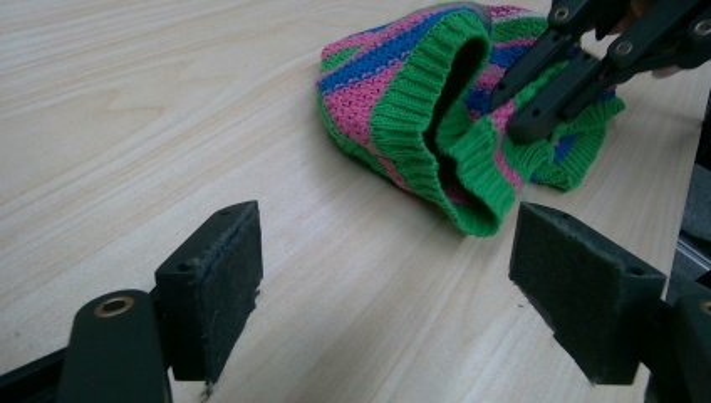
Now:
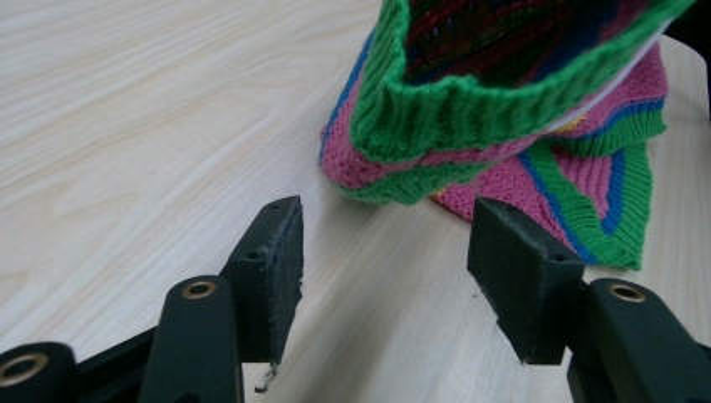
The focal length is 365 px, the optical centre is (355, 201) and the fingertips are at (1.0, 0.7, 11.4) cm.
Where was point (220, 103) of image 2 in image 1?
[296, 30]
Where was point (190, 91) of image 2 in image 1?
[274, 19]
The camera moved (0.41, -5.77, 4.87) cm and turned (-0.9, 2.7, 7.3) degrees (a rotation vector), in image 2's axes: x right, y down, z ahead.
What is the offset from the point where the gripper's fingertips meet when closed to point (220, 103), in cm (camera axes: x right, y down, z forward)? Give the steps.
Match in image 1: (296, 30)
Lens distortion: small
Without the rotation = (296, 30) rotated by (0.9, -2.7, -7.3) degrees = (256, 31)
Parallax in y = 31 − 103 = -72 px
Pixels from centre = 31 − 201 = -170 px
Depth = (focal length × move down − pixels from centre × move ahead) ÷ parallax = (365 × (-5.77) − (-170) × 4.87) ÷ (-72) = (-2106.05 − (-827.9)) ÷ (-72) = -1278.15 ÷ (-72) = 17.8 cm
Right of the camera = (x − centre x) × depth ÷ focal length = (220 − 355) × 17.8 ÷ 365 = -6.6 cm
Down from the camera = (y − centre y) × depth ÷ focal length = (103 − 201) × 17.8 ÷ 365 = -4.8 cm
From the fingertips = (right, down, depth) − fingertips = (-6.6, -4.8, 17.8) − (1.0, 0.7, 11.4) = (-7.6, -5.5, 6.4) cm
Would closing now pinch that exact spot? no
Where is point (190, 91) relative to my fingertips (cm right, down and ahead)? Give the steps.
Match in image 1: (274, 19)
Lens distortion: small
Without the rotation = (274, 19) rotated by (0.9, -2.7, -7.3) degrees = (232, 22)
Parallax in y = 22 − 91 = -69 px
Pixels from centre = 22 − 201 = -179 px
Depth = (focal length × move down − pixels from centre × move ahead) ÷ parallax = (365 × (-5.77) − (-179) × 4.87) ÷ (-69) = (-2106.05 − (-871.73)) ÷ (-69) = -1234.32 ÷ (-69) = 17.9 cm
Right of the camera = (x − centre x) × depth ÷ focal length = (190 − 355) × 17.9 ÷ 365 = -8.1 cm
Down from the camera = (y − centre y) × depth ÷ focal length = (91 − 201) × 17.9 ÷ 365 = -5.4 cm
From the fingertips = (right, down, depth) − fingertips = (-8.1, -5.4, 17.9) − (1.0, 0.7, 11.4) = (-9.1, -6.1, 6.5) cm
Would closing now pinch that exact spot? no
